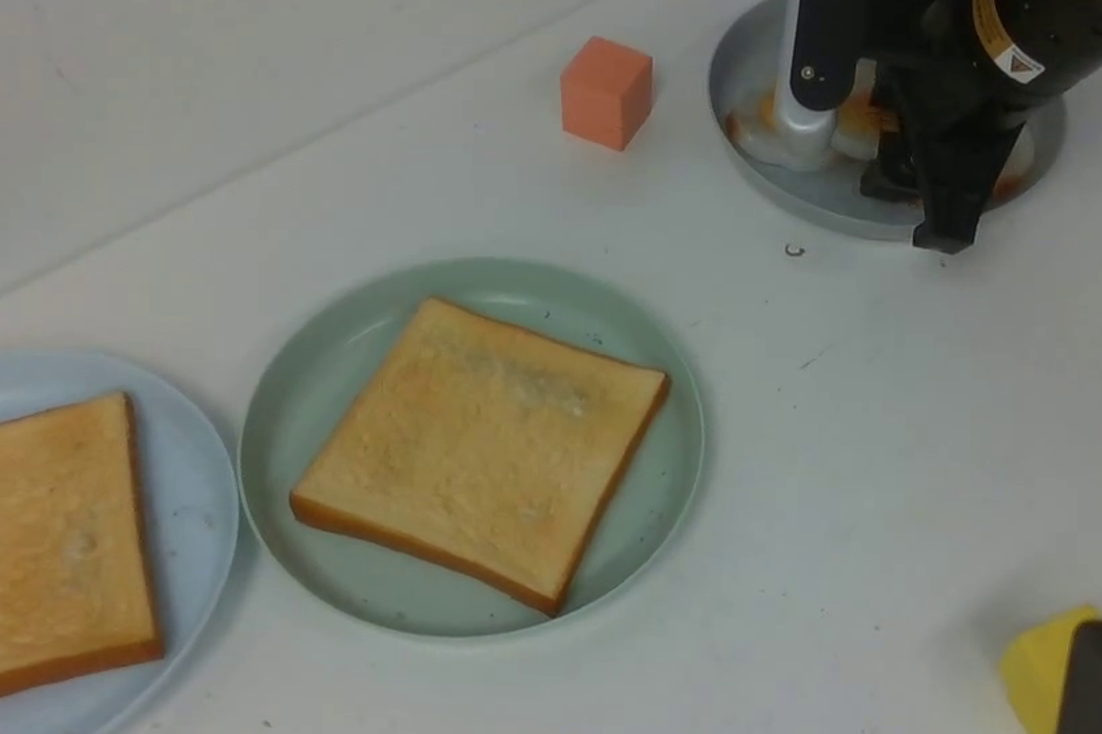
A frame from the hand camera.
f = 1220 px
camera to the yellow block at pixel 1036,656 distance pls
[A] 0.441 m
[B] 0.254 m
A
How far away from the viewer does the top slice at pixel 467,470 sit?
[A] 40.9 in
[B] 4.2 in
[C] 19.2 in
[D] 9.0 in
C
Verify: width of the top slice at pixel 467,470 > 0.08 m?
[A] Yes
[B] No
A
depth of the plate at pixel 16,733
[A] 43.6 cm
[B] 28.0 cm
A
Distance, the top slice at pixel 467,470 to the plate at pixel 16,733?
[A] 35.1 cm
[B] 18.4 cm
B
